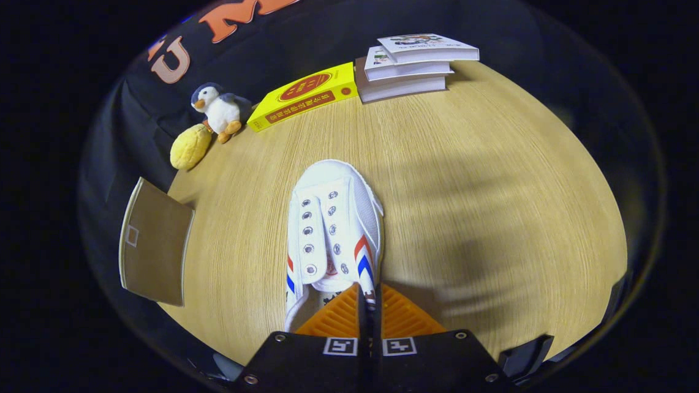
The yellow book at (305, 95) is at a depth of 0.359 m.
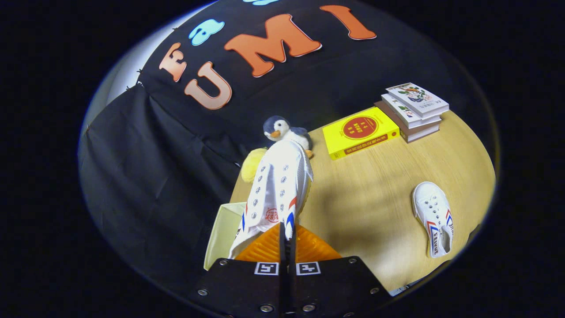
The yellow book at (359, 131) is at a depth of 0.452 m.
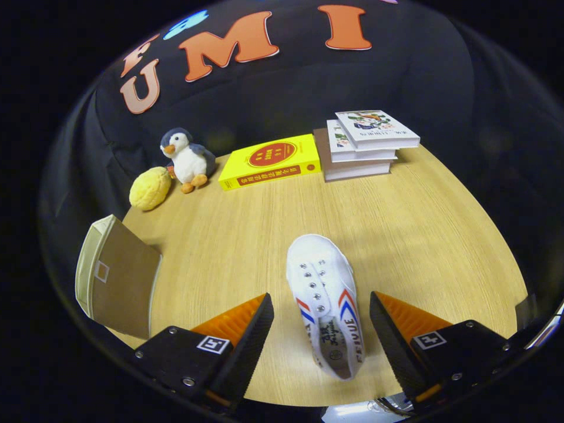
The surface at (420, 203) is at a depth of 0.310 m.
